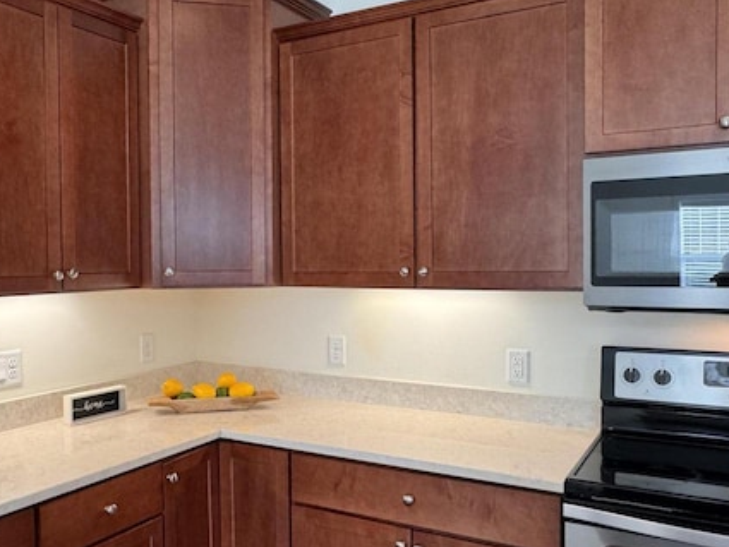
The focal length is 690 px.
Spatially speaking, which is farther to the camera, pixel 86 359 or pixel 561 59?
pixel 86 359

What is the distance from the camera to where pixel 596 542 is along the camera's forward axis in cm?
167

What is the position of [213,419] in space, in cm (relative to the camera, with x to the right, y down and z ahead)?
(-53, 51, 239)

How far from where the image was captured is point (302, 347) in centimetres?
279

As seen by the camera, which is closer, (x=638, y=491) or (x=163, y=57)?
(x=638, y=491)

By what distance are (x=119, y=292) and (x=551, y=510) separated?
1.75 m

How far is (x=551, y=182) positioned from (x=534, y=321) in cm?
53

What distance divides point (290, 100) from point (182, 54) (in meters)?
0.39

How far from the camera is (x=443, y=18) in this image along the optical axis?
2142 mm

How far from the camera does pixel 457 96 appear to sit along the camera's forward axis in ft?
7.00

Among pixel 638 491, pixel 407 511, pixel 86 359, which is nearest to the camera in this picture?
pixel 638 491

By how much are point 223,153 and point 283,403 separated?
97 centimetres

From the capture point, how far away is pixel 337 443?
2074 mm

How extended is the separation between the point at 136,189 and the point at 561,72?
138cm

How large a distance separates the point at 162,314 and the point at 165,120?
0.92 metres

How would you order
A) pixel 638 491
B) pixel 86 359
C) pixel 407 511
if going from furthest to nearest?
pixel 86 359, pixel 407 511, pixel 638 491

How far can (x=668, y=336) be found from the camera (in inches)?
84.6

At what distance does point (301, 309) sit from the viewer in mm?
2791

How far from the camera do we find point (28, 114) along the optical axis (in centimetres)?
190

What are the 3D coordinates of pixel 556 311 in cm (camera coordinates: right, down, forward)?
(62, 12, 231)

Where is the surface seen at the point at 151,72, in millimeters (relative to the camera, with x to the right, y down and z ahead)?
(-710, -669, 2250)

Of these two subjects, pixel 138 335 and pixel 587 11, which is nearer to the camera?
pixel 587 11

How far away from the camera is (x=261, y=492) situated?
7.16ft
